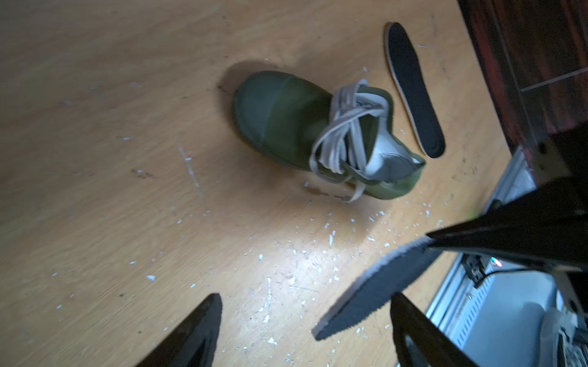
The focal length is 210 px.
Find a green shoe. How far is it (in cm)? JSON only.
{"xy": [325, 134], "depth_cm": 20.3}
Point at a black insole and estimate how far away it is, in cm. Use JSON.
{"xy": [403, 60], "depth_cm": 37.8}
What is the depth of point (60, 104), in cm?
17.8
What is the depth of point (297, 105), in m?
0.23
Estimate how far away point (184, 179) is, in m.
0.22
